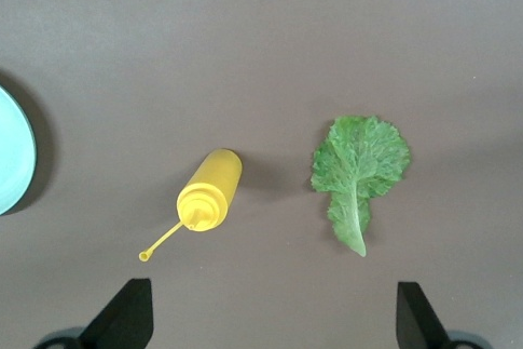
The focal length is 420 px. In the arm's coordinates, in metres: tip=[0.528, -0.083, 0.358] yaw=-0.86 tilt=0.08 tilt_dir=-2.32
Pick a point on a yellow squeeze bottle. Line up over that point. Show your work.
Yellow squeeze bottle: pixel (203, 202)
Where the gripper would land: (291, 129)
Offset right in the image ≈ -0.077 m
Offset up in the image ≈ -0.037 m
Image right, in the arm's axes = (cos(yaw), sin(yaw)) = (cos(-0.86), sin(-0.86)) = (0.652, -0.758)
Image up, in the arm's axes = (-sin(yaw), cos(yaw)) = (0.758, 0.652)
Move = offset right × image right + offset up × image up = -0.077 × (0.652, -0.758) + (-0.037) × (0.758, 0.652) = (-0.078, 0.034) m
Target = tip + move = (0.528, -0.083) + (-0.078, 0.034) = (0.450, -0.049) m
Length of the move = √((-0.078)² + 0.034²) = 0.085 m
Lined up already (within 0.02 m)? 0.085 ≥ 0.02, so no
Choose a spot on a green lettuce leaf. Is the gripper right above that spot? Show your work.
Green lettuce leaf: pixel (361, 159)
Where the gripper would land: (291, 129)
Offset right in the image ≈ 0.086 m
Offset up in the image ≈ -0.035 m
Image right, in the arm's axes = (cos(yaw), sin(yaw)) = (cos(-0.86), sin(-0.86)) = (0.652, -0.758)
Image up, in the arm's axes = (-sin(yaw), cos(yaw)) = (0.758, 0.652)
Move = offset right × image right + offset up × image up = 0.086 × (0.652, -0.758) + (-0.035) × (0.758, 0.652) = (0.030, -0.088) m
Target = tip + move = (0.528, -0.083) + (0.030, -0.088) = (0.558, -0.171) m
Length of the move = √(0.030² + (-0.088)²) = 0.093 m
Lined up (within 0.02 m)? 0.093 ≥ 0.02, so no
